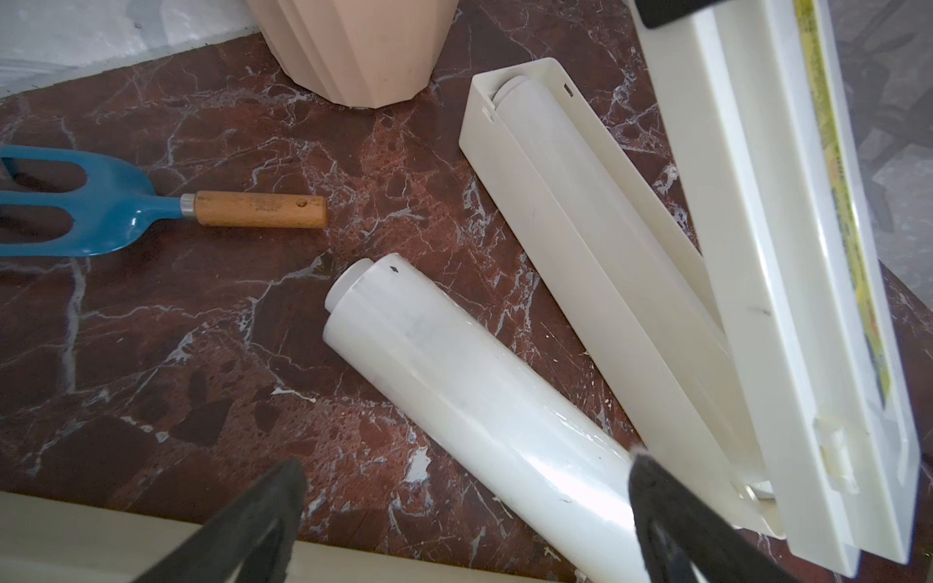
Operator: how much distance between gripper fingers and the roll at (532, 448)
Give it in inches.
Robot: Estimated at 3.6 inches.
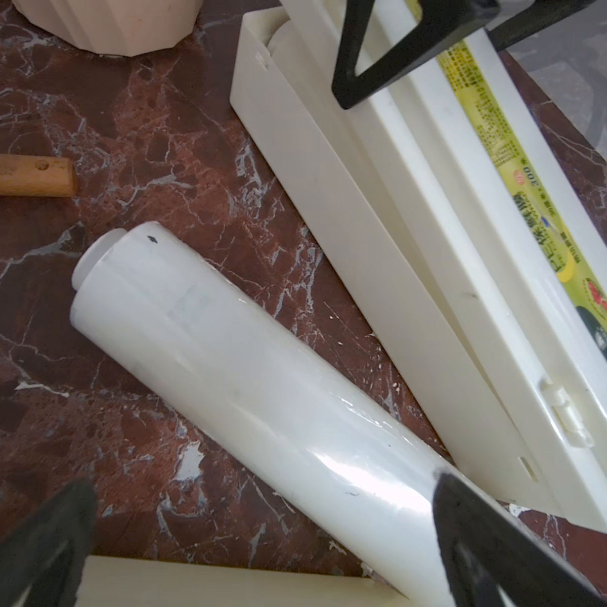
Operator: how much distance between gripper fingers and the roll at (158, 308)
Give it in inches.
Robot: Estimated at 3.6 inches.
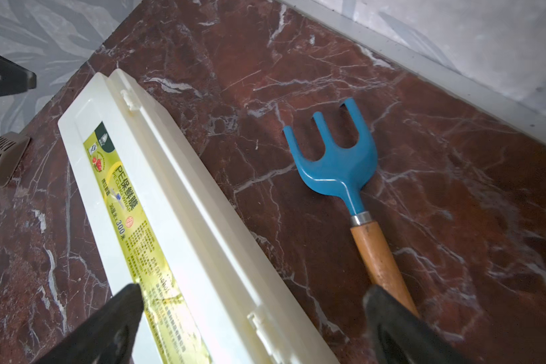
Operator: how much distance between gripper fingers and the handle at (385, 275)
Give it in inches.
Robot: Estimated at 5.0 inches.
